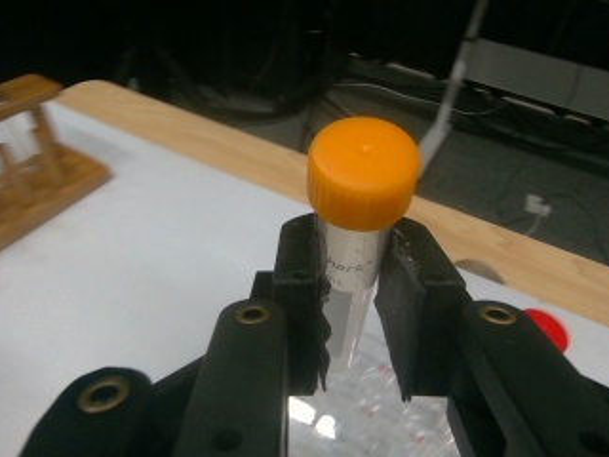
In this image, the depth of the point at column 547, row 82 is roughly 55.3 in.
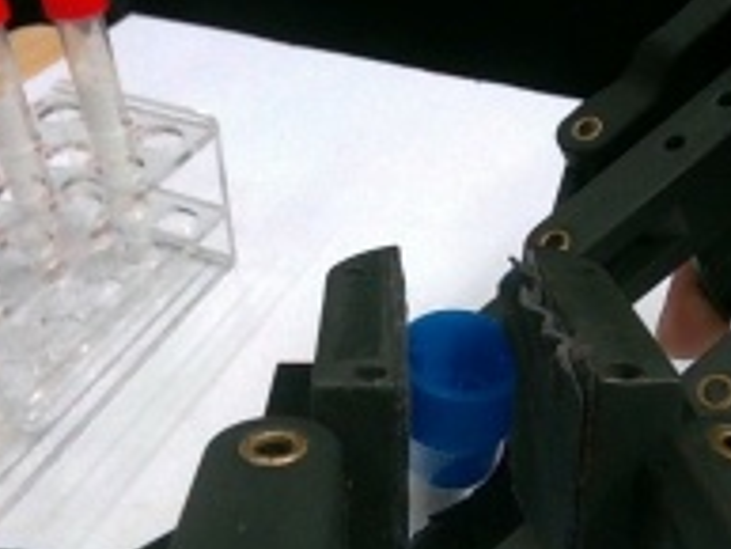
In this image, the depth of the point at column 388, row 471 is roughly 3.1 in.
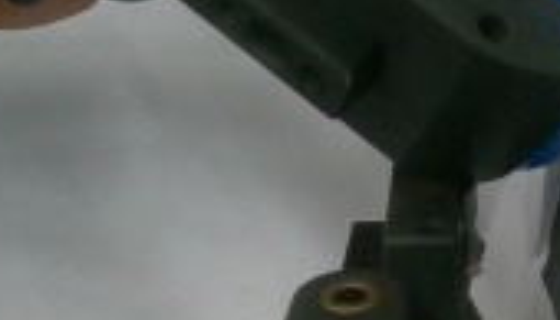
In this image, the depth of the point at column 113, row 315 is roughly 9.4 in.
